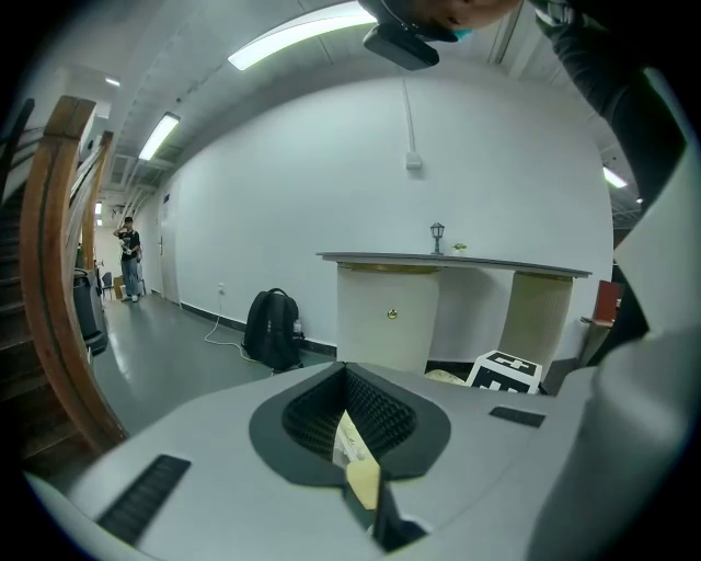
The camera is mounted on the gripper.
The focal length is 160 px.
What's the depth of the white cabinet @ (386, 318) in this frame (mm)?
466
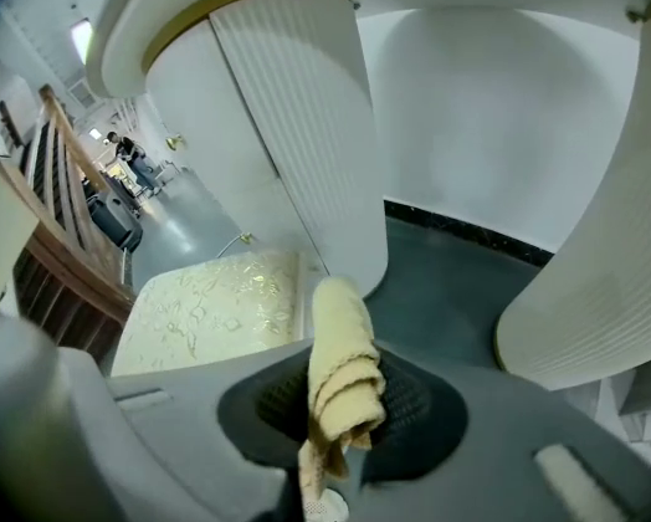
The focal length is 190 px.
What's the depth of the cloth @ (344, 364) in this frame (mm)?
83
